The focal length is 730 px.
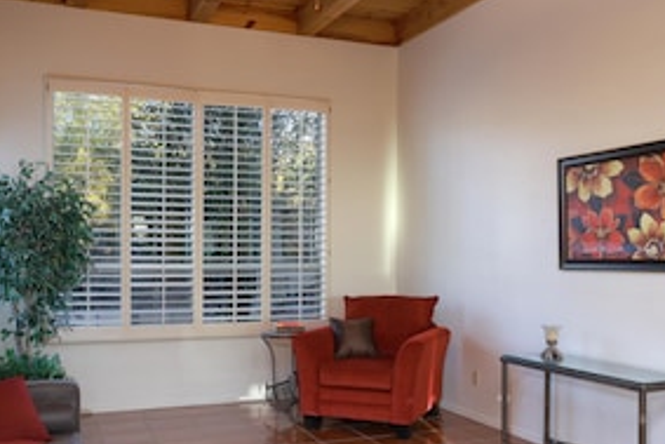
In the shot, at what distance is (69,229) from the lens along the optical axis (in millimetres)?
4920

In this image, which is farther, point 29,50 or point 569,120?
point 29,50

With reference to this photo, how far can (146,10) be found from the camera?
6.00 m

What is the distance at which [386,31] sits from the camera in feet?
22.5

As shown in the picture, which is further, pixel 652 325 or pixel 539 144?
pixel 539 144

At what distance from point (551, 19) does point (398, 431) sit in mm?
3022

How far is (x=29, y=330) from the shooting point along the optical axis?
4.96m

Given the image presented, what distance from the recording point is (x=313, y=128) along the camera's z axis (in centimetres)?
658

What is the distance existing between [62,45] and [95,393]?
275cm

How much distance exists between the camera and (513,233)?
17.1ft

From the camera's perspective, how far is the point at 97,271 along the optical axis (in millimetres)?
5706

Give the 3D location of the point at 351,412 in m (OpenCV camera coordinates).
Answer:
(0.13, 1.37, 5.14)

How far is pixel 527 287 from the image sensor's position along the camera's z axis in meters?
5.06

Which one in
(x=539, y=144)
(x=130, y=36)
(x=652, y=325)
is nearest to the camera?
(x=652, y=325)

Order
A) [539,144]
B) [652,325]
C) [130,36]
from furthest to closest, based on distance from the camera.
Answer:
1. [130,36]
2. [539,144]
3. [652,325]

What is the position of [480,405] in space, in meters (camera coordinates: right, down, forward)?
(1.14, 1.43, 5.57)

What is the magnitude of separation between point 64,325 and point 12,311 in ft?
1.52

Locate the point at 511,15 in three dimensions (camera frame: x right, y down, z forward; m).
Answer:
(1.27, -1.46, 5.33)

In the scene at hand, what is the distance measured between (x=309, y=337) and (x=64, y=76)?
278cm

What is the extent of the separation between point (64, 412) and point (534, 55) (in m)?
3.75

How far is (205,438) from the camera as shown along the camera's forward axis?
4.97 m

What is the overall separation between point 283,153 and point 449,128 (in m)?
1.46

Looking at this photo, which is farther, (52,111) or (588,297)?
(52,111)
